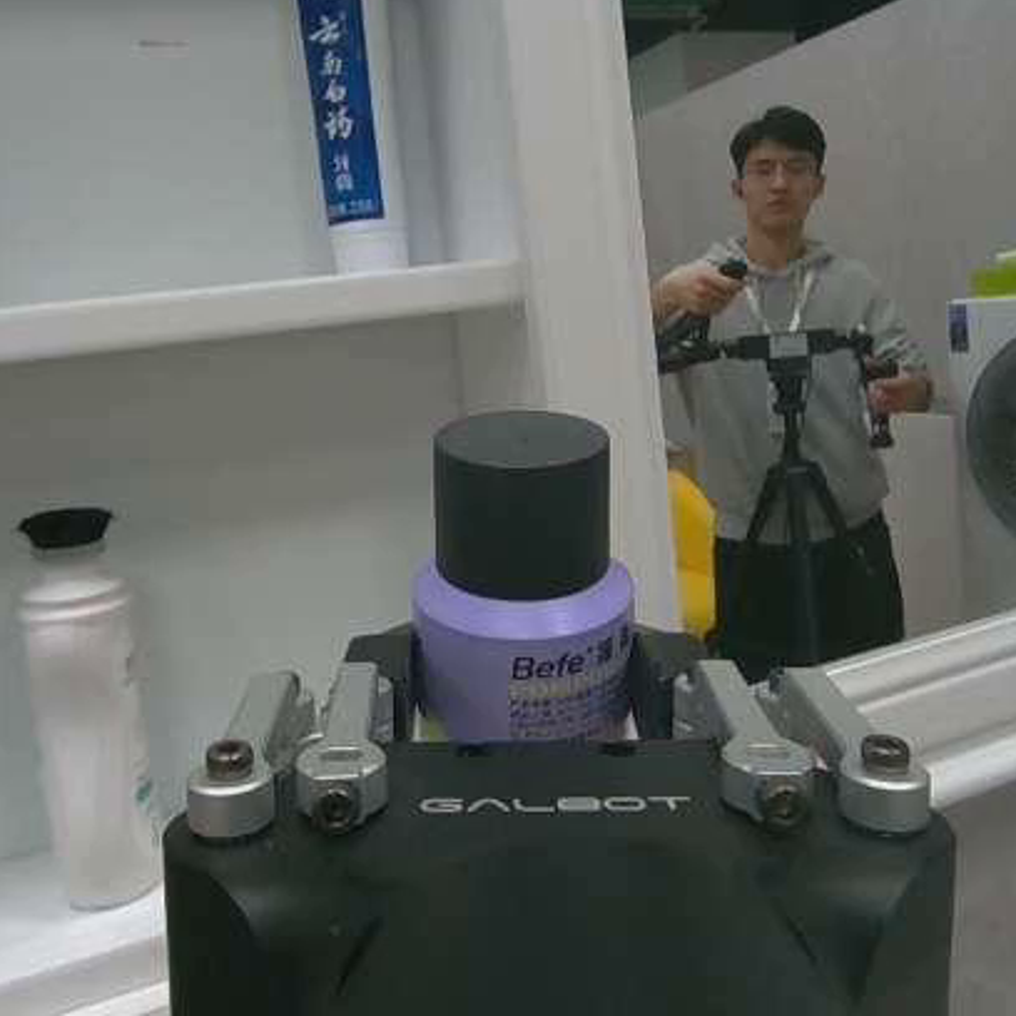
Comparing the white bottle with the blue-and-white tube, the object at greater depth is the blue-and-white tube.
Physically, the white bottle is about one hundred forty-five millimetres in length.
The estimated width of the white bottle is thirty-six millimetres.
In the real scene, the white bottle and the blue-and-white tube are separated by two hundred eighty millimetres, point to point.
